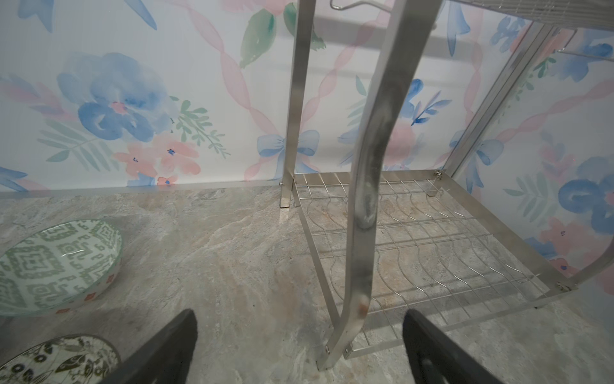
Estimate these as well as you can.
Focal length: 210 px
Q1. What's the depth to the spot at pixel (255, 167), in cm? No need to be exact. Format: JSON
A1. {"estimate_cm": 50}

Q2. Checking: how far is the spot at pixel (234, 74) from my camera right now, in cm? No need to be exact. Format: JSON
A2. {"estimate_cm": 38}

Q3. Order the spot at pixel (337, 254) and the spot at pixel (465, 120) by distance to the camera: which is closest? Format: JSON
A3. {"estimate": "spot at pixel (337, 254)"}

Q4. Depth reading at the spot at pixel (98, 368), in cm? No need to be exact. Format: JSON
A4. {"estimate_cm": 21}

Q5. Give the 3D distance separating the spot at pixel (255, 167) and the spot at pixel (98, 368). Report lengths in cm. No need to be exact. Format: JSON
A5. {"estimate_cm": 38}

